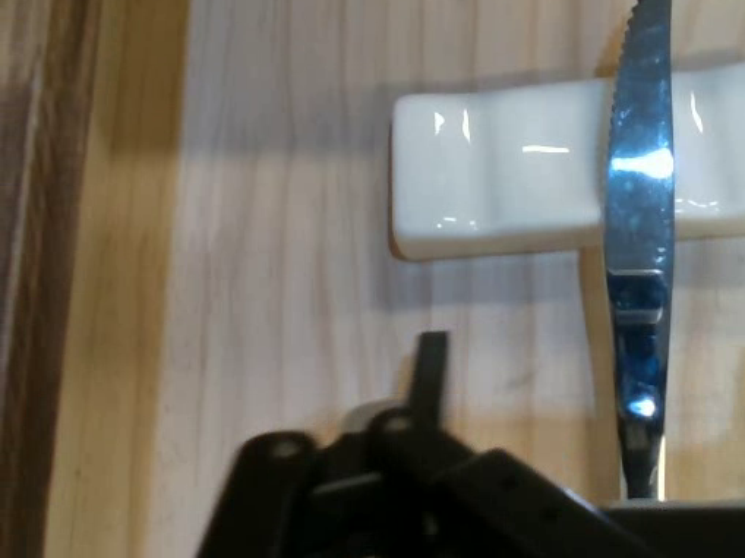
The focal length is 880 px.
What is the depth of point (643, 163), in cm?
22.4
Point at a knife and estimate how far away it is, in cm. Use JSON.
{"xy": [638, 188], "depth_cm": 22.4}
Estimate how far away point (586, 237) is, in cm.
23.2
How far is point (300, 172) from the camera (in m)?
0.255
